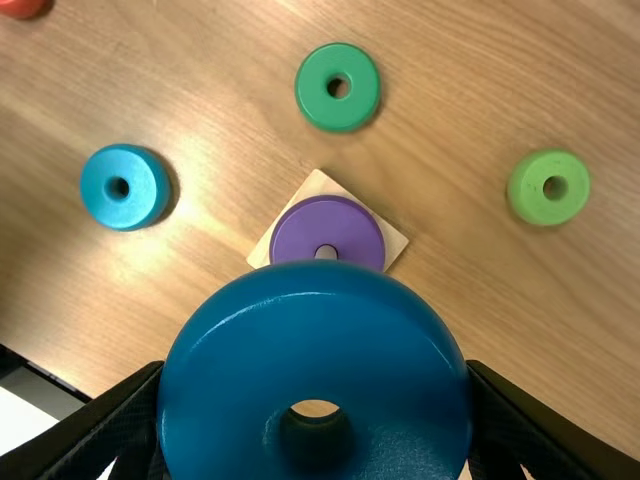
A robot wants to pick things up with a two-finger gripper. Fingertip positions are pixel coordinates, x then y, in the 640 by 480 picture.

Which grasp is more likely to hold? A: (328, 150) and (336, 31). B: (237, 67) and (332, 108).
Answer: A

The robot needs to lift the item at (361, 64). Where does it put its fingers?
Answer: [[281, 84], [393, 100]]

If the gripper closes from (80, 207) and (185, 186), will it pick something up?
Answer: Yes

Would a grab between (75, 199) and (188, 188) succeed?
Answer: Yes

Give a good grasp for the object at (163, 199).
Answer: [[123, 130], [137, 242]]

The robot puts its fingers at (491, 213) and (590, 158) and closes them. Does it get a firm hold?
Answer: Yes

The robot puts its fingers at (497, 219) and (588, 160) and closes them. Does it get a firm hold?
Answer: Yes

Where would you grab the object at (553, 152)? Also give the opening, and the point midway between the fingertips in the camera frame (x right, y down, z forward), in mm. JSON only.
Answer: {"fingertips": [[533, 237], [547, 134]], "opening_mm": 74, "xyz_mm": [164, -40, 278]}

